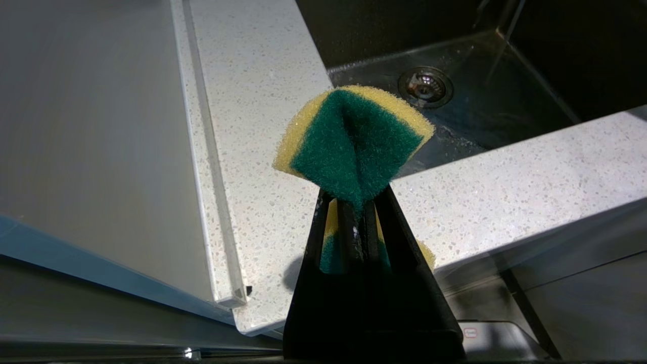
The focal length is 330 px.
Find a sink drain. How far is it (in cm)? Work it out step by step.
Location: (425, 87)
Opposite edges: (398, 87), (452, 87)
Size in pixels = 452 - 398 = 54 px
True size ~ 11.6 cm
Depth = focal length * true size / size in pixels = 330 * 11.6 / 54 = 70.9 cm
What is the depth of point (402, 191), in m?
0.340
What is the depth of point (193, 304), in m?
0.226
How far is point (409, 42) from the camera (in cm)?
72.9
